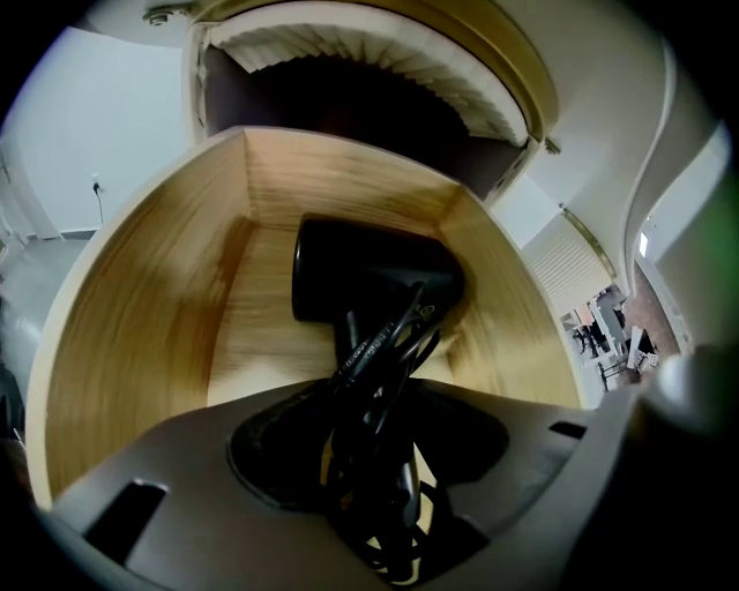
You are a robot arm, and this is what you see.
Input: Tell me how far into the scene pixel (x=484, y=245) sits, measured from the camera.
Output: 117 mm.
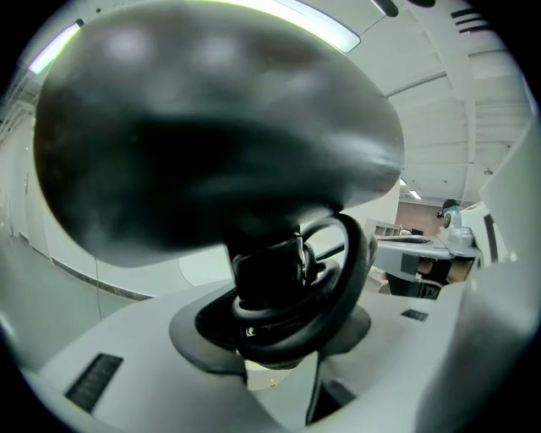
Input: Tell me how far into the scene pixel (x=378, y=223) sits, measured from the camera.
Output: 1295 mm.
